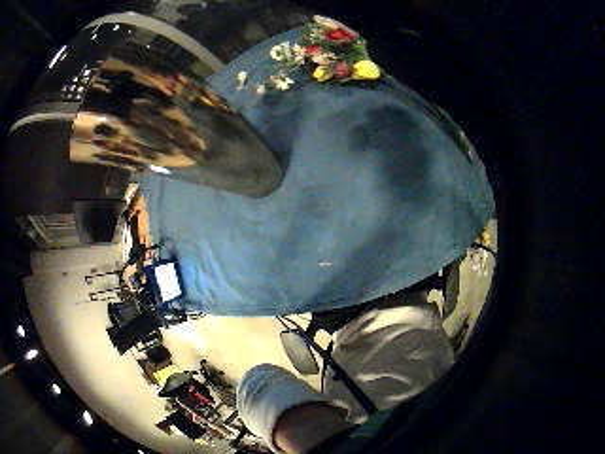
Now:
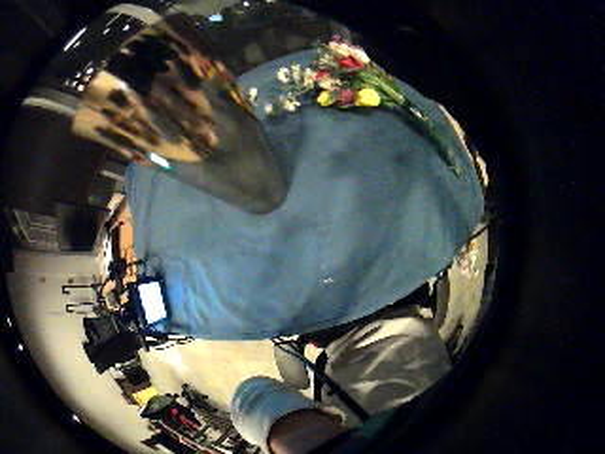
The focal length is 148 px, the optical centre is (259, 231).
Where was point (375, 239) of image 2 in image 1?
[376, 222]
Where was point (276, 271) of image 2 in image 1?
[276, 252]
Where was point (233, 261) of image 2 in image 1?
[237, 243]
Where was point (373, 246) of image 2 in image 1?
[373, 230]
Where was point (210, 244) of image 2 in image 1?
[216, 227]
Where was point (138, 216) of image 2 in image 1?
[152, 204]
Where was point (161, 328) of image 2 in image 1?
[177, 305]
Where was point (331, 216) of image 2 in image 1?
[330, 197]
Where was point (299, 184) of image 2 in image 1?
[297, 165]
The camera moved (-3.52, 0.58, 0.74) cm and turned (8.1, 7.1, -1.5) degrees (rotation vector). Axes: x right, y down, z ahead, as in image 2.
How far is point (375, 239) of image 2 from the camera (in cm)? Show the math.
Same point in image 1: (376, 222)
Lens distortion: too large to triangulate
Estimated depth ≈ 20.2 cm
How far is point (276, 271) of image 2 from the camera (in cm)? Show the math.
Same point in image 1: (276, 252)
Lens distortion: small
With the camera's turn undone = (276, 252) rotated by (-8.1, -7.1, 1.5) degrees = (257, 274)
Shift in x = 257 - 276 = -19 px
Pixels from centre = 257 - 259 = -2 px
Depth = (focal length * move right - pixels from centre * move ahead) / shift = (148 * (-3.52) - (-2) * 0.74) / (-19) = (-520.96 - (-1.48)) / (-19) = -519.48 / (-19) = 27.3 cm
